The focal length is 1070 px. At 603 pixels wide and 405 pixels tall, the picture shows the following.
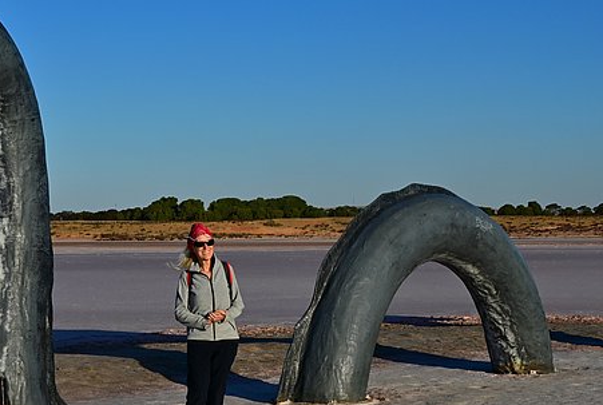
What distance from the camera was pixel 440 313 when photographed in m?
20.0

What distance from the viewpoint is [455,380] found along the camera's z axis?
1140 cm

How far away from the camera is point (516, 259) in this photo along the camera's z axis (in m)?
11.6

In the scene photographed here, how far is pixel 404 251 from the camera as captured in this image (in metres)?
10.4

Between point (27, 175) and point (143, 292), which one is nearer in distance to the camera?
point (27, 175)

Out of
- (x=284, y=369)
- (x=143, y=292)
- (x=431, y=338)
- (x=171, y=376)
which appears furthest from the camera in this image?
(x=143, y=292)

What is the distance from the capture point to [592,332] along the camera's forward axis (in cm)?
1595

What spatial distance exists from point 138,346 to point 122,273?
64.1 ft

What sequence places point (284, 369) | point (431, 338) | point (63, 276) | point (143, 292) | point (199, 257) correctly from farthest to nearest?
point (63, 276)
point (143, 292)
point (431, 338)
point (284, 369)
point (199, 257)

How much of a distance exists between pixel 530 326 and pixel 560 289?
1446 cm

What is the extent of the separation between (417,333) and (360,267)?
19.4 feet

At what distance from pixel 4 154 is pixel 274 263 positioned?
30049 millimetres

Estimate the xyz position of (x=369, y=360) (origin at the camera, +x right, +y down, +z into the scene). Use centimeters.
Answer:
(64, 149, 1010)

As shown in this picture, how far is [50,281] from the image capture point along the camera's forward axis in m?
7.99

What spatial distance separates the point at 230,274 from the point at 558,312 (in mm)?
13582

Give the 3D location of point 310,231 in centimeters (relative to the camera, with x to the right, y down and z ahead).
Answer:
(64, 205, 7426)

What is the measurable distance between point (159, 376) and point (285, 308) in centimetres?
886

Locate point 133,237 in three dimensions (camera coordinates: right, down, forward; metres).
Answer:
(-10.41, 2.16, 65.92)

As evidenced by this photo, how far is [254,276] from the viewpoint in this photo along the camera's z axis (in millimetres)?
31026

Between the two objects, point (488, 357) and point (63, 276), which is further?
point (63, 276)

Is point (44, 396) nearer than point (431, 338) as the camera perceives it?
Yes

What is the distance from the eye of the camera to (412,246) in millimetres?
10497

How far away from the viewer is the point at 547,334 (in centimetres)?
1187
